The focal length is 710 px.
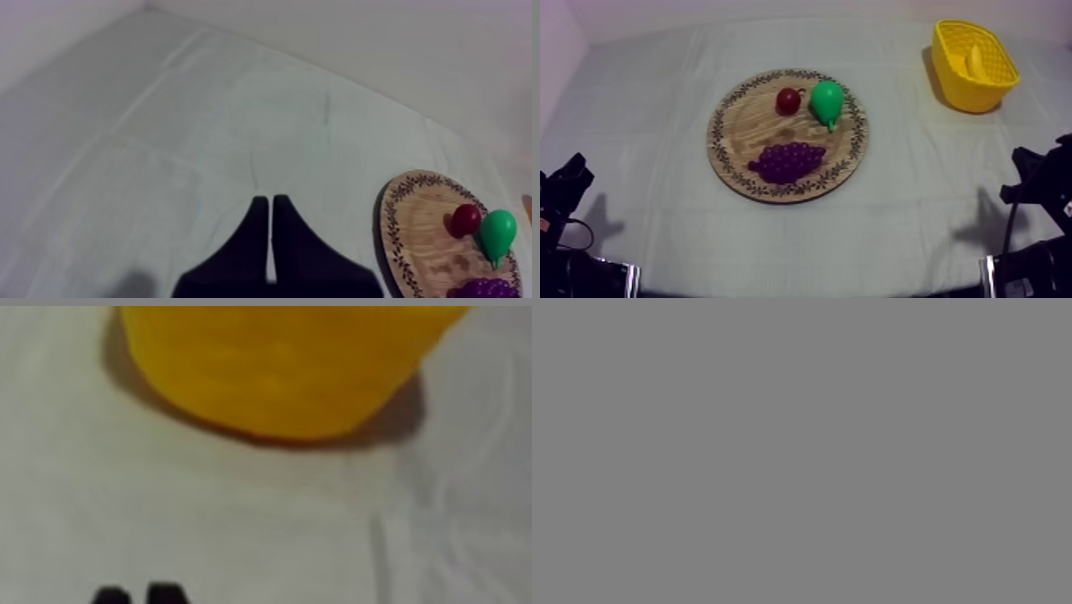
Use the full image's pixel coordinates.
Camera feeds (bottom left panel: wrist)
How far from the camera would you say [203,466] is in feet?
1.12

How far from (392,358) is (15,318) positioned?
21.1 cm

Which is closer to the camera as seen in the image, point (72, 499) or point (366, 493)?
point (72, 499)

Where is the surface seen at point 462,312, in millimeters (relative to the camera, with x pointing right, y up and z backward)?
(89, 64, -309)

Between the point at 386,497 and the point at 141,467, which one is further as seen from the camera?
the point at 386,497

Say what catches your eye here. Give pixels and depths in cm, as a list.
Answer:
- basket [264, 354]: 30.9 cm

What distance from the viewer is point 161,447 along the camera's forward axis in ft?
1.12

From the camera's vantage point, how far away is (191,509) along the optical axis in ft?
1.06

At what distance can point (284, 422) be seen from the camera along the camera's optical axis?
348 millimetres

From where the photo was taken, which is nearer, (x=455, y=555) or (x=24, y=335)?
(x=455, y=555)

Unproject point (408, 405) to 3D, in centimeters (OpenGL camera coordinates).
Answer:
(8.3, 2.9, -40.9)

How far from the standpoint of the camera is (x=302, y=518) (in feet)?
1.10

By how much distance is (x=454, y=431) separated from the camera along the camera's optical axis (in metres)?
0.41

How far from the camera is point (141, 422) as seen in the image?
13.83 inches

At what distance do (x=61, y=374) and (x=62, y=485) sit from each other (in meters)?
0.07

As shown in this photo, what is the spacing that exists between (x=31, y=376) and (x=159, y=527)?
0.369 ft

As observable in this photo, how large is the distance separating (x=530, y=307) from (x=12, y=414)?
40.1 cm

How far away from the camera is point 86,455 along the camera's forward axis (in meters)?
0.33
